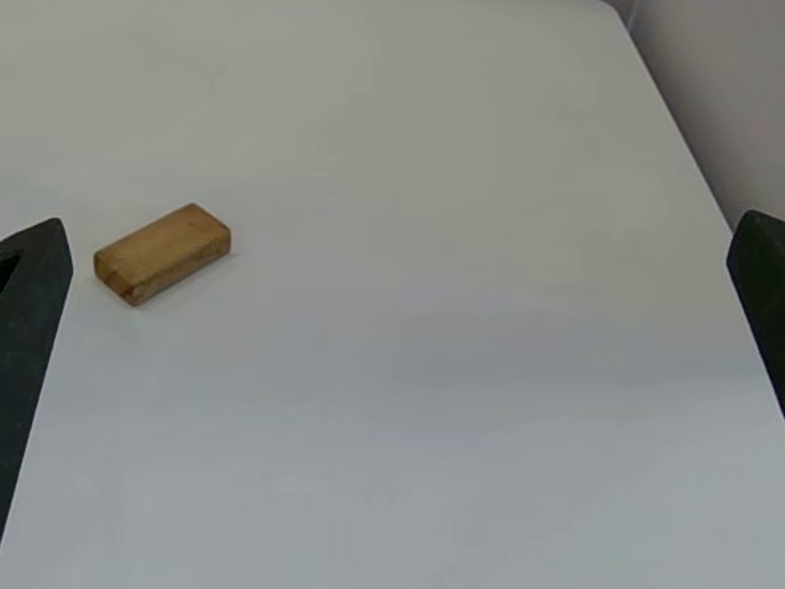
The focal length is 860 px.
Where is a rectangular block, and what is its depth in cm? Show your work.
Location: (141, 265)
Opposite edges: (107, 284), (217, 219)
Size in the image = sqrt((217 - 107)^2 + (284 - 219)^2) = 128 px
True size: about 6.2 cm
Distance from the camera = focal length * true size / size in the image = 860 * 6.2 / 128 = 41.7 cm
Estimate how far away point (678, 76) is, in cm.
60.8
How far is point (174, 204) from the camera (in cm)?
44.6
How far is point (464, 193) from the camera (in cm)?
47.2
